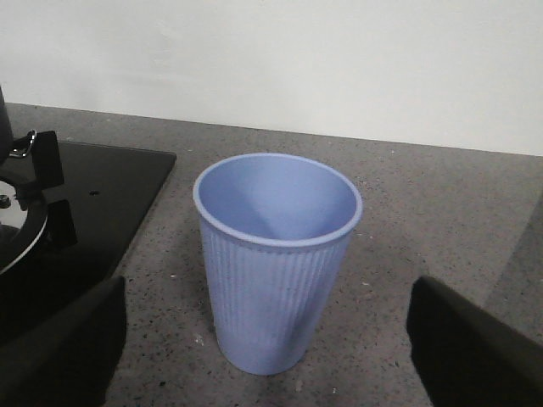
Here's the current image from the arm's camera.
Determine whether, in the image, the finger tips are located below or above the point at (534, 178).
In the image, the finger tips are below the point at (534, 178).

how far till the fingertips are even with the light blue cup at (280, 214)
Something like 0.135 m.

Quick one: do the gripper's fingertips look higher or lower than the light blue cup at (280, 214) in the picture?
The gripper's fingertips are lower in the picture.

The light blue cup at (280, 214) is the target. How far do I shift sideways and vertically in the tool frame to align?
It's 0.005 m to the right and 0.029 m down.

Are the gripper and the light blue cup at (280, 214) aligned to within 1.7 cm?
no

